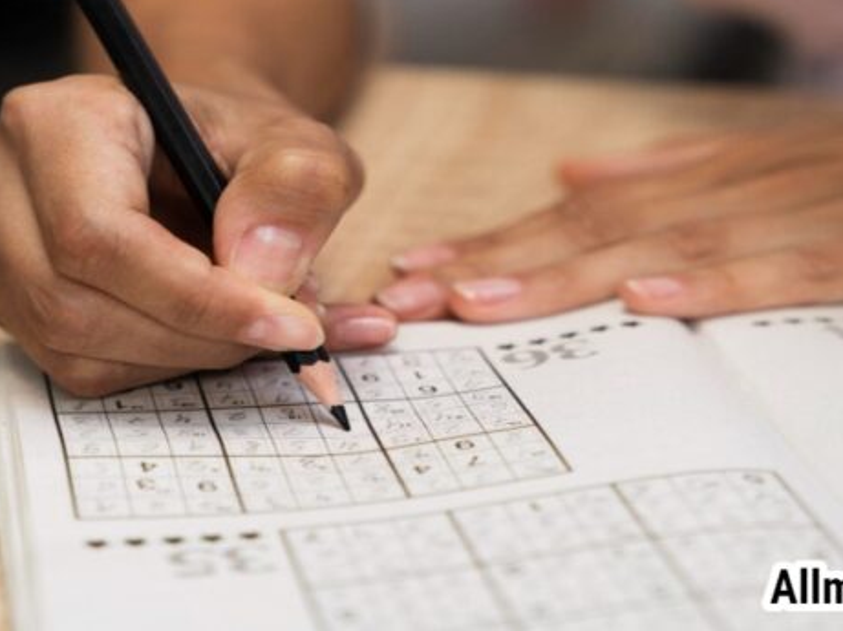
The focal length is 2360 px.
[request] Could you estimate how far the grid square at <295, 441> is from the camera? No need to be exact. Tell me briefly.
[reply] Roughly 17 inches from the viewpoint.
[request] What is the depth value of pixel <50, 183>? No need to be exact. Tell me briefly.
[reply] 17 inches from the camera.
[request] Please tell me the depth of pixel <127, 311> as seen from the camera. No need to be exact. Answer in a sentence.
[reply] It's roughly 17 inches from the lens.
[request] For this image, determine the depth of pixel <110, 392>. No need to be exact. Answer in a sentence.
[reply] I'd estimate 17 inches.
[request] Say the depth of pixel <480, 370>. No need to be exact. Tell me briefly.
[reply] 18 inches from the camera.
